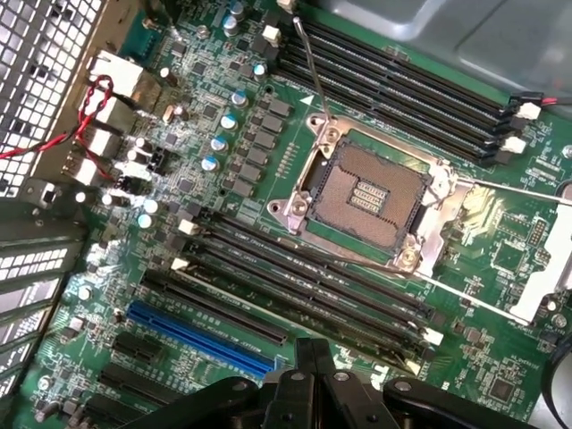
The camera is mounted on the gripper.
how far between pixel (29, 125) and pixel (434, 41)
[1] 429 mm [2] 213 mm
2
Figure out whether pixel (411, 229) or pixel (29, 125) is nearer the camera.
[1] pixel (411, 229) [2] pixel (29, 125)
2
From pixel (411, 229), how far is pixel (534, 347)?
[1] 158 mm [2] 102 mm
2
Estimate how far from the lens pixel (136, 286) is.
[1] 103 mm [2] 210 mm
2
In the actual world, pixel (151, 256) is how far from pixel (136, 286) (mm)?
20 mm
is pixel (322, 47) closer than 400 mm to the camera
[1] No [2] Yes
2
